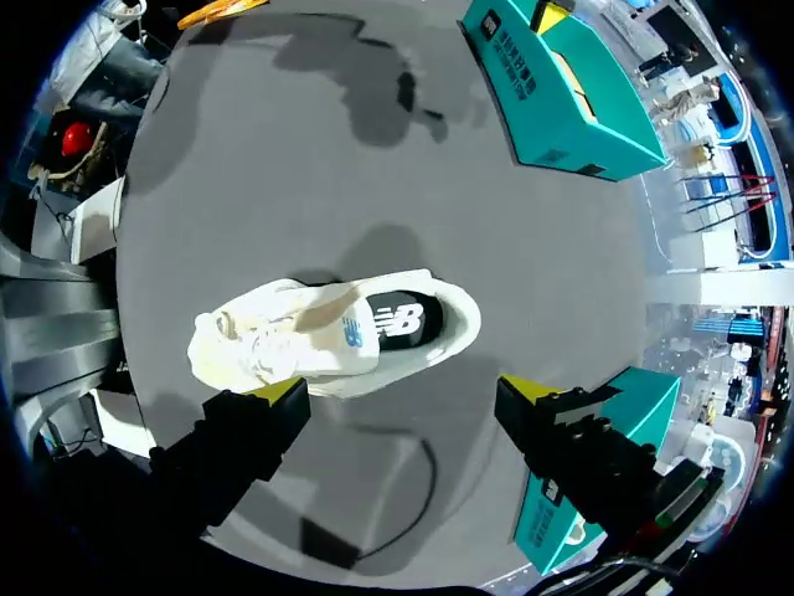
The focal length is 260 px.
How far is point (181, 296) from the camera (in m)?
0.24
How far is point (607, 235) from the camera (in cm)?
37.1
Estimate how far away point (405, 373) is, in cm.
20.5
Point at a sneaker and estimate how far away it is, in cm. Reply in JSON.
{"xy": [336, 337], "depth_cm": 19.7}
